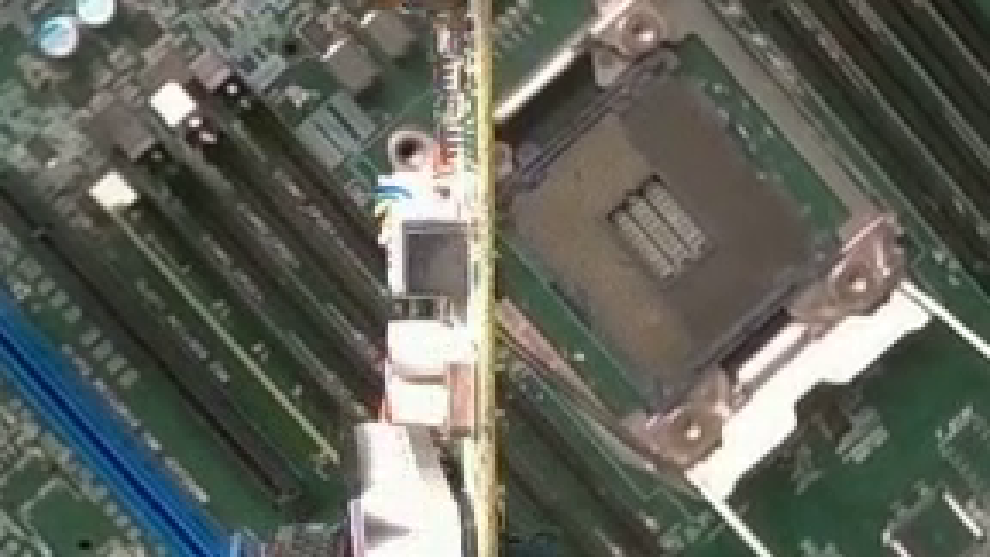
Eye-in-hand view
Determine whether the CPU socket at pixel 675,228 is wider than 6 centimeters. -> Yes
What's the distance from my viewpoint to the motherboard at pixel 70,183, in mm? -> 282 millimeters
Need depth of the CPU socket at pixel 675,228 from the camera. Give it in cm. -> 28.5 centimeters
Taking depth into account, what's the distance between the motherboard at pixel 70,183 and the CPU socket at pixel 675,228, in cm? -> 12.7 centimeters
